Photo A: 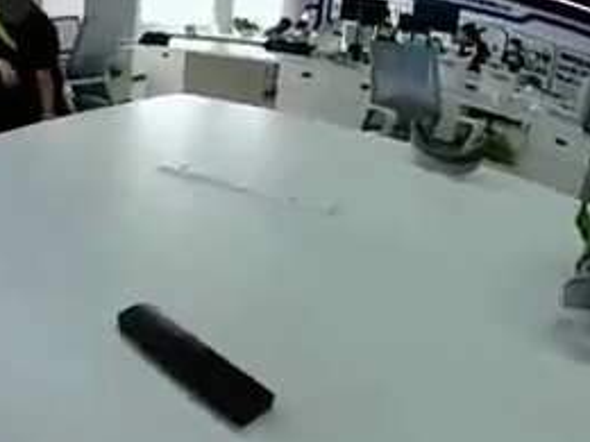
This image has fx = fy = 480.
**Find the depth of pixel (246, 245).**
54.7 cm

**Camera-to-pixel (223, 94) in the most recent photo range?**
333.5 cm

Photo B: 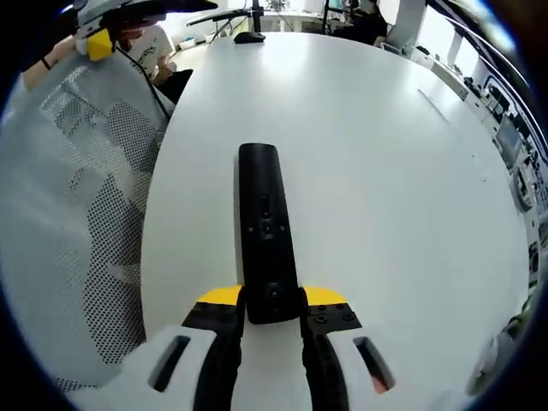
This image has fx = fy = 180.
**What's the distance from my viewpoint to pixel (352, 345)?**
4.8 cm

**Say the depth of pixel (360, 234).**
14.2 cm

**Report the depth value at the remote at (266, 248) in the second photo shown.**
12.2 cm

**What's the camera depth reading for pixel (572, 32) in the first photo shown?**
473.7 cm

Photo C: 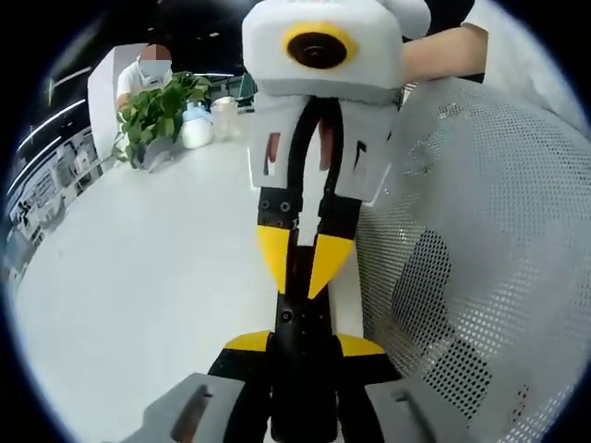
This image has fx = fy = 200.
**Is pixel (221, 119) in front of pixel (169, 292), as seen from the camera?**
Nope

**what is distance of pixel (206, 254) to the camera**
18.3 cm

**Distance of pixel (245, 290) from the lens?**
15.5 cm

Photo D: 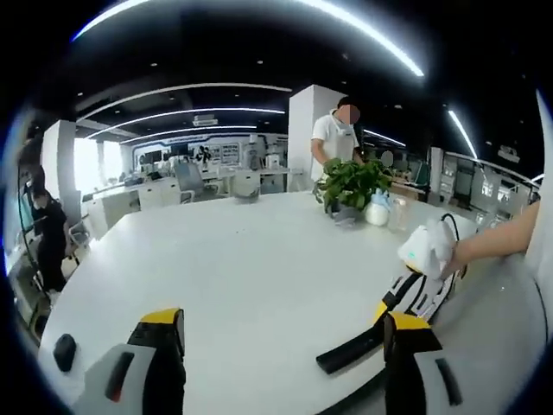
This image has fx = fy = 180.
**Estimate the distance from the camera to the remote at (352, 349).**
21.3 cm

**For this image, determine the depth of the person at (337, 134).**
148.5 cm

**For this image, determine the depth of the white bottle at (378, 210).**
70.3 cm

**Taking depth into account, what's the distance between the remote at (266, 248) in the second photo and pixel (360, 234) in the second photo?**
8.2 cm

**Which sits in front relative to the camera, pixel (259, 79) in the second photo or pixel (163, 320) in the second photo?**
Pixel (163, 320) in the second photo

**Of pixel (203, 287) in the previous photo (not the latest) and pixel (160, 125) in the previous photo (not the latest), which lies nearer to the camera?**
Pixel (203, 287) in the previous photo (not the latest)

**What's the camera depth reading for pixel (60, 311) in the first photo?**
38.9 cm

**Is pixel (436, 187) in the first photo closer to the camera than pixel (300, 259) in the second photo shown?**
Nope

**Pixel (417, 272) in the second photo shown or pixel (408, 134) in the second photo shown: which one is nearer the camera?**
Pixel (417, 272) in the second photo shown

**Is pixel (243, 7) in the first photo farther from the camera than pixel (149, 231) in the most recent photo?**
Yep

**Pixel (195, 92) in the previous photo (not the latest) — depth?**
45.1 cm

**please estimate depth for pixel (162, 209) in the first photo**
61.3 cm

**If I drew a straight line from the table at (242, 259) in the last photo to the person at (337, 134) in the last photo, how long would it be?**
147.2 cm

